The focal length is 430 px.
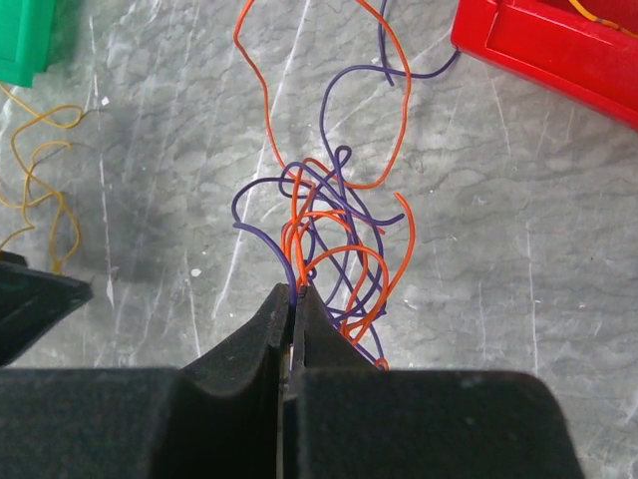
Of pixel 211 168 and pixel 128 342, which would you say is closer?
pixel 211 168

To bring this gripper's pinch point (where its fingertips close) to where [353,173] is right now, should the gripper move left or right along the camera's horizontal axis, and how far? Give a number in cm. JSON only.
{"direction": "right", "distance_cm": 2.7}

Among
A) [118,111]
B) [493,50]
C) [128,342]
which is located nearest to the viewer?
[493,50]

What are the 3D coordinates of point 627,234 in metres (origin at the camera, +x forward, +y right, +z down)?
(0.184, 0.131, -0.002)

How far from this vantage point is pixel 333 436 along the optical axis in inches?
1.18

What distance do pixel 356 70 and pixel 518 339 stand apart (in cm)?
15.7

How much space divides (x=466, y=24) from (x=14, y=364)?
451 millimetres

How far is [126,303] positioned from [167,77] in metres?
0.17

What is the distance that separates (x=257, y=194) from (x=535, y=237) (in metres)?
0.15

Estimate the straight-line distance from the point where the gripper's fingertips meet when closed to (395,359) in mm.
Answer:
109

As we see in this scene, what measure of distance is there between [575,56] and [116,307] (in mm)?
321

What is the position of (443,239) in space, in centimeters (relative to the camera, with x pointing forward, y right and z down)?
(21.7, 6.2, 0.0)

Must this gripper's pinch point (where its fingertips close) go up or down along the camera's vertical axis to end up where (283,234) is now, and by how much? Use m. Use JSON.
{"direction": "up", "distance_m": 0.021}

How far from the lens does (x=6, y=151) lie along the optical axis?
0.36 metres

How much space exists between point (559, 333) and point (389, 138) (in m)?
0.12

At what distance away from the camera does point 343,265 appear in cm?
24.0

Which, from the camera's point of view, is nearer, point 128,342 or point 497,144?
point 497,144

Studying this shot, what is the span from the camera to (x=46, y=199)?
0.35 meters

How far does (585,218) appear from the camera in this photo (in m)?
0.19

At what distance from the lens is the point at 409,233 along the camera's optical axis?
0.733ft

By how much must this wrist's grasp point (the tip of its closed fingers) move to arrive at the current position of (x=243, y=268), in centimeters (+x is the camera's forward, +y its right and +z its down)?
(12.1, -3.9, 0.0)

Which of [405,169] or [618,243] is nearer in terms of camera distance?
[618,243]

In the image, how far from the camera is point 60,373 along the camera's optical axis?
0.108ft

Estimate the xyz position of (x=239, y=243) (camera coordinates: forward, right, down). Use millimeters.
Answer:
(270, -50, 3)

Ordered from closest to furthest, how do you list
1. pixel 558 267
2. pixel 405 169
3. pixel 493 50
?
pixel 493 50 < pixel 558 267 < pixel 405 169

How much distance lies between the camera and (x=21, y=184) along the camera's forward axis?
0.36 meters

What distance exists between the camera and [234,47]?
0.26m
